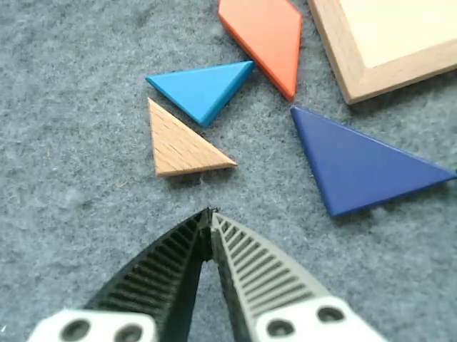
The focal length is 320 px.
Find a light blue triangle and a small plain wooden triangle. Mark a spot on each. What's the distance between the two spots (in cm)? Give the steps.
Light blue triangle: at (201, 92), depth ≈ 13.5 cm
Small plain wooden triangle: at (183, 152), depth ≈ 13.4 cm
Offset in the image plane ≈ 2.7 cm
Depth offset = 13.5 − 13.4 = 0.1 cm
Total distance = √(offset in the image plane² + depth offset²) = √(2.7² + 0.1²) = 2.7 cm
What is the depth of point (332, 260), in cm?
13.0
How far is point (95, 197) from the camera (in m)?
0.148
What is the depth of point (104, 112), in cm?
15.1
